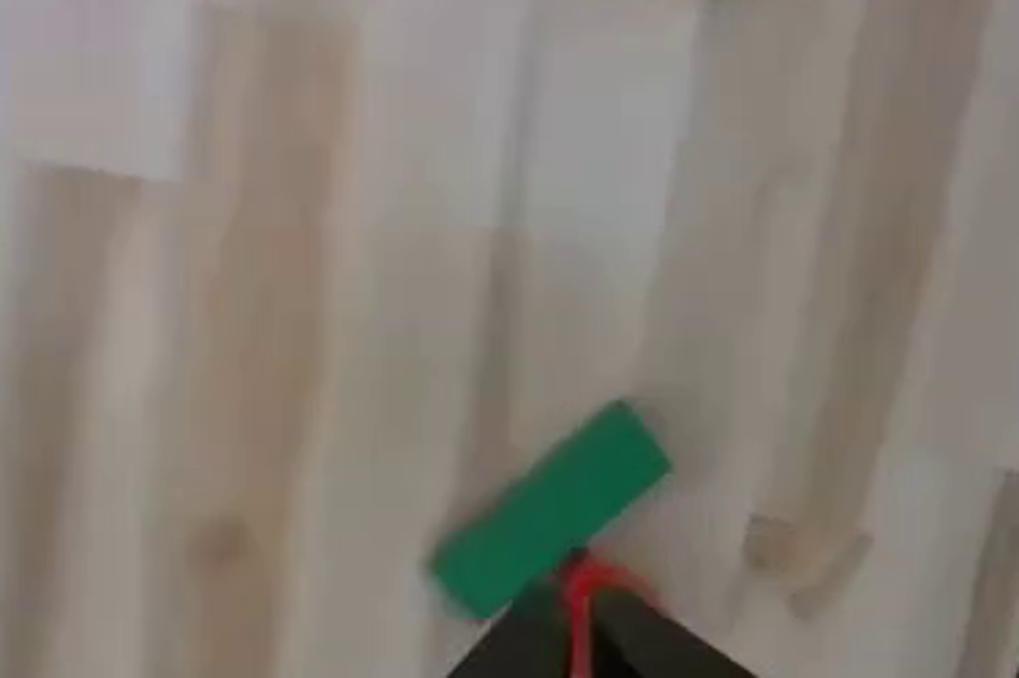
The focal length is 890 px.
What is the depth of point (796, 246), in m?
0.25
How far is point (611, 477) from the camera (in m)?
0.26
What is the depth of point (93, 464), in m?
0.26
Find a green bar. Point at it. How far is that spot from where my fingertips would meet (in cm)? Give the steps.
Where the fingertips would meet: pixel (580, 617), depth ≈ 11.0 cm
Green bar: pixel (549, 510), depth ≈ 25.5 cm
Forward = object depth − fingertip depth = 25.5 − 11.0 = 14.5 cm
Right of the fingertips ≈ 0.4 cm
Down from the fingertips ≈ -0.6 cm
Distance = √(forward² + right² + down²) = √(14.5² + 0.4² + (-0.6)²) = 14.5 cm
